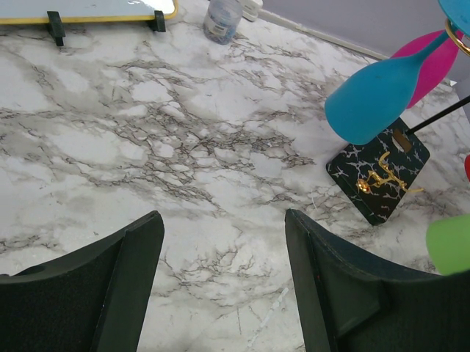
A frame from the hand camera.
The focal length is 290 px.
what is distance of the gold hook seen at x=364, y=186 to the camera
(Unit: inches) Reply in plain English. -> 19.5 in from the camera.
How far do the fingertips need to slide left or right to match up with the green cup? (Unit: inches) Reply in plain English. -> Something like 10.1 in to the right.
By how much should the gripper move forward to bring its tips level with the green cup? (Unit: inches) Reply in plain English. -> Approx. 3.1 in.
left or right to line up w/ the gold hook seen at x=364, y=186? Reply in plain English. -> Right, I think.
